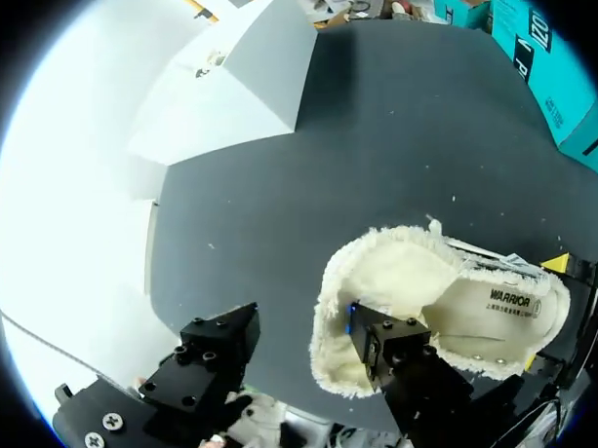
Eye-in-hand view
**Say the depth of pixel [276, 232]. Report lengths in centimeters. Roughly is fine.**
Roughly 25 cm

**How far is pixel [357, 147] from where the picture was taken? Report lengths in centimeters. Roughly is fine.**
Roughly 22 cm

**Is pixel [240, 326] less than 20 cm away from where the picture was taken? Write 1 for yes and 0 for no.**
1

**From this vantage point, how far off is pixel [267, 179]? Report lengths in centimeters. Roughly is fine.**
Roughly 27 cm

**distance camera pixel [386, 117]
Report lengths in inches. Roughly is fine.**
Roughly 8 in

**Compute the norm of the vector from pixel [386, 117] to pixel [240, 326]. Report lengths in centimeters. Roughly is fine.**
Roughly 25 cm

